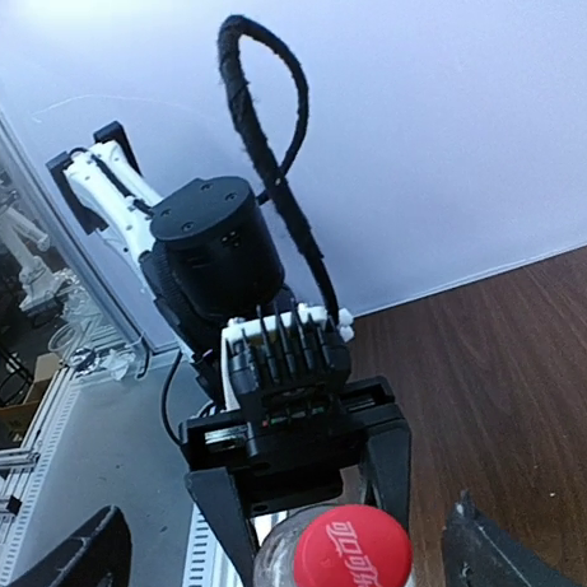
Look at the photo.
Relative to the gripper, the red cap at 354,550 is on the right.
